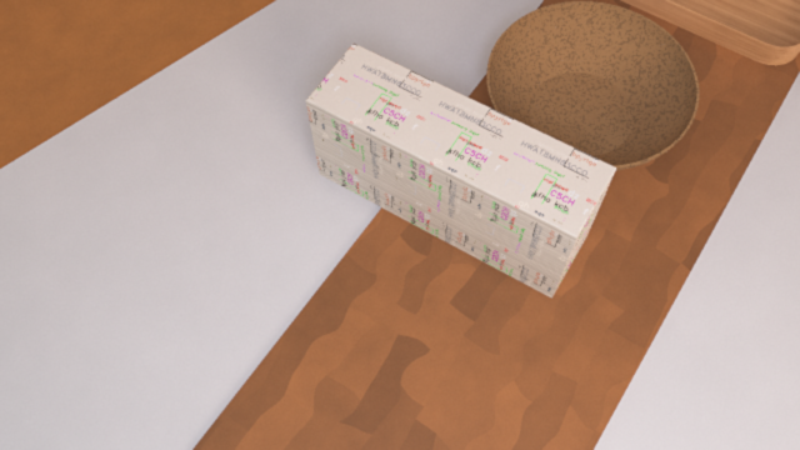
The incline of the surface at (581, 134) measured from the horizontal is 0 deg.
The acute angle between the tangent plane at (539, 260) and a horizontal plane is 90 deg.
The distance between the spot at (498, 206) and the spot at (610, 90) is 21 centimetres.
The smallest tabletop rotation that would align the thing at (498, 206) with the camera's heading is 57 deg.
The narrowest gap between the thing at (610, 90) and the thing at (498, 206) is 2 centimetres.
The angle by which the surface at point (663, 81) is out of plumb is 43 deg.
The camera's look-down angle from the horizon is 62 deg.
